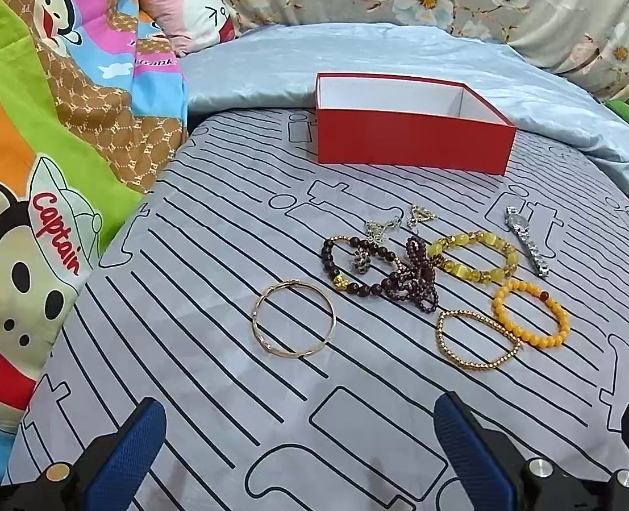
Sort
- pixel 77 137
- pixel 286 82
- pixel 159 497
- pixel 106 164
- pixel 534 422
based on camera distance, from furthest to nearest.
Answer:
pixel 286 82
pixel 106 164
pixel 77 137
pixel 534 422
pixel 159 497

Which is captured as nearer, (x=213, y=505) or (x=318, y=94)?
(x=213, y=505)

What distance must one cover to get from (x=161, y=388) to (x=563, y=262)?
346mm

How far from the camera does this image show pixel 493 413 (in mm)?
171

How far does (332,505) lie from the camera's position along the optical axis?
0.455 feet

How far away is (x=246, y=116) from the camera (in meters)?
0.504

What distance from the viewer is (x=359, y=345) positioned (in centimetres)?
21.2

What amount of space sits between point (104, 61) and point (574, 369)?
2.440 ft

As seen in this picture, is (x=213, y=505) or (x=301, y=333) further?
(x=301, y=333)

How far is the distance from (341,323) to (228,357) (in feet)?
0.248

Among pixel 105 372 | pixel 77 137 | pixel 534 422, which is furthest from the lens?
pixel 77 137

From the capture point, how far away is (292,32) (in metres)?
0.969

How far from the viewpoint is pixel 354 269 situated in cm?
26.1

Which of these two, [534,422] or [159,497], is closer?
[159,497]

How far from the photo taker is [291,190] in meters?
0.340

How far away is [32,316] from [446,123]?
42.1cm

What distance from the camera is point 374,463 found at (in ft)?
0.509

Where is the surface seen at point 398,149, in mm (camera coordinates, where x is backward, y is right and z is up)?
(-366, 92, 118)

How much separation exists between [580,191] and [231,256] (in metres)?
0.444

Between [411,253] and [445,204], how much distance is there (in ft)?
0.298

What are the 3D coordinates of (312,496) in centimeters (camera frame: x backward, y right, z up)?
(-14.2, 0.1, -11.8)

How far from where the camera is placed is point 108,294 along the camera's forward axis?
9.49 inches

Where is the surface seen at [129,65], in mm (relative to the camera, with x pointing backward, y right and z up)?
(-476, -308, 338)
